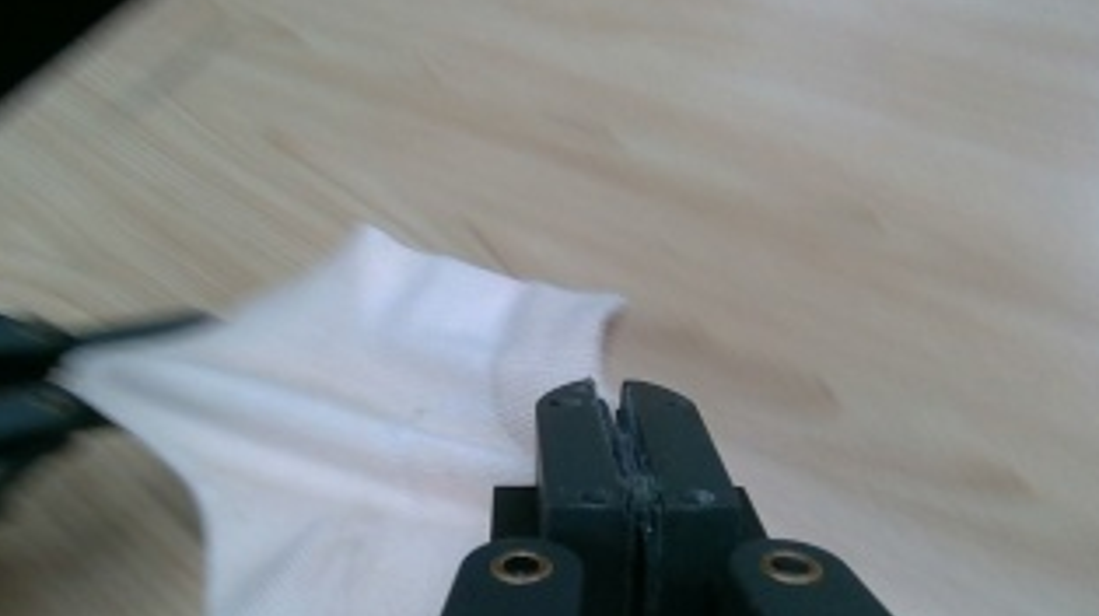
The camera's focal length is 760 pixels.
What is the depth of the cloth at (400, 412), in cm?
22.5
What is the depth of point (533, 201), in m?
0.268
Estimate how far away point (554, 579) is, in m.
0.071
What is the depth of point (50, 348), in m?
0.190
